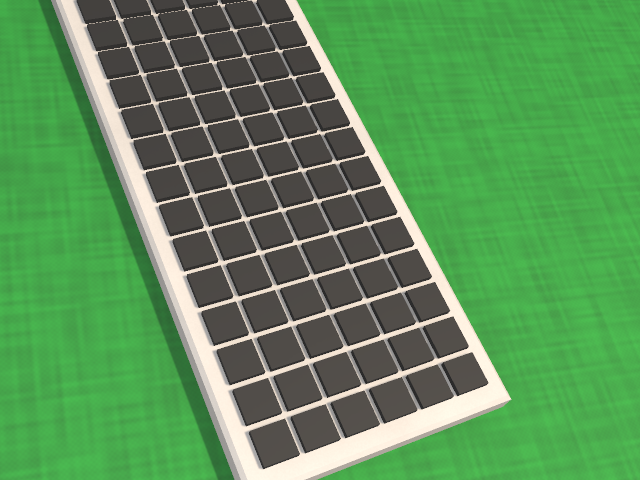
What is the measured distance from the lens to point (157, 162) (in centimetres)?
41.2

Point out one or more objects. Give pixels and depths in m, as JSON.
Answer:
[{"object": "keyboard", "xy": [276, 235], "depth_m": 0.406}]

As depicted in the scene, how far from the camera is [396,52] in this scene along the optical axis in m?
0.510

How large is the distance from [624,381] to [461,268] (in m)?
0.097

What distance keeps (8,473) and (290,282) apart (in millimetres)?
143

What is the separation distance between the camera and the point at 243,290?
1.271ft

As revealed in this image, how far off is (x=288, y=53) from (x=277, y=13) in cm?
2.9

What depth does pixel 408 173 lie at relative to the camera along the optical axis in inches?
18.33

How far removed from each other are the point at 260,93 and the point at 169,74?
4.7 centimetres

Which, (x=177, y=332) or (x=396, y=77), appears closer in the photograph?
(x=177, y=332)

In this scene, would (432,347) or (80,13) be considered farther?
(80,13)

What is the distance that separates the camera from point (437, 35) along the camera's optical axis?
20.70 inches

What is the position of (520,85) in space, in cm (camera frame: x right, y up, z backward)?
(12.0, 9.3, -52.0)

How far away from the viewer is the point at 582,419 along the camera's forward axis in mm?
413

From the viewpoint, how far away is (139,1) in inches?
18.17

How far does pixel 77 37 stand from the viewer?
0.443 metres

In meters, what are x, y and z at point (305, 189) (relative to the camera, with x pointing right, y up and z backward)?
(-0.007, 0.025, -0.424)

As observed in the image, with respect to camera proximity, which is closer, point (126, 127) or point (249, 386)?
point (249, 386)
